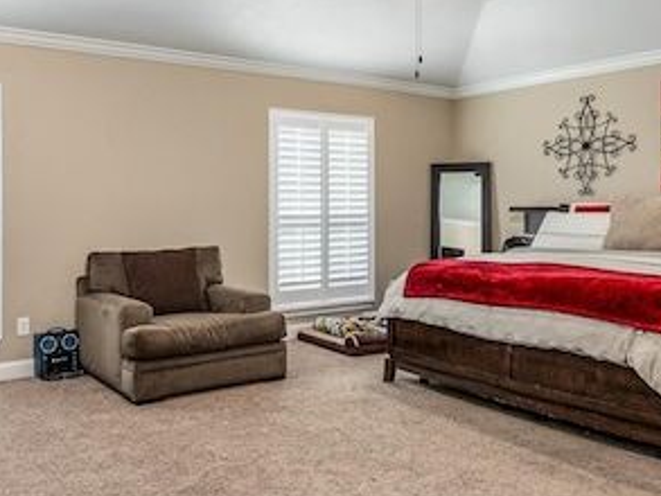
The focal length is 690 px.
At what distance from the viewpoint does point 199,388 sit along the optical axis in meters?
4.37

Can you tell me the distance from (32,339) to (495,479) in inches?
130

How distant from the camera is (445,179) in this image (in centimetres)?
708

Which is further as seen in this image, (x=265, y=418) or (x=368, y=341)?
(x=368, y=341)

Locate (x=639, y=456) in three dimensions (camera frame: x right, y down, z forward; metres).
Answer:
(1.47, 0.98, 3.37)

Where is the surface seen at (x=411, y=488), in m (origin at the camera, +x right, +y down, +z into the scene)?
(0.34, 1.02, 3.02)

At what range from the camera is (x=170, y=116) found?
5383mm

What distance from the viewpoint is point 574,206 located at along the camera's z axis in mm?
5907

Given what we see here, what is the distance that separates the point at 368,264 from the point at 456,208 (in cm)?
113

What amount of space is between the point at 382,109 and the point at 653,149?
243cm

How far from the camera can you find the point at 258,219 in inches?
233

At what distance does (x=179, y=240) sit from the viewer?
5498 mm

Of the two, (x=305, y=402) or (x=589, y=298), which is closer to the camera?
(x=589, y=298)

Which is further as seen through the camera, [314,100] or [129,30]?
[314,100]

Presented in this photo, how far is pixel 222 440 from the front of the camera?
11.7 feet

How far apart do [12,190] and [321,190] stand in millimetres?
2658

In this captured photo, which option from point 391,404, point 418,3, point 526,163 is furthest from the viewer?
point 526,163

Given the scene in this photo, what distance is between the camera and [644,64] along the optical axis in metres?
5.62

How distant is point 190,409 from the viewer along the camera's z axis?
4077 mm

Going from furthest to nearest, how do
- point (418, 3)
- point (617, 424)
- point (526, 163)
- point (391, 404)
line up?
point (526, 163), point (418, 3), point (391, 404), point (617, 424)

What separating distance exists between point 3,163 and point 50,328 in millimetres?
1195

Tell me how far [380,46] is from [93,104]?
2.48 metres

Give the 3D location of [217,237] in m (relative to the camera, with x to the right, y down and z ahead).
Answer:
(-0.94, -0.09, 5.70)
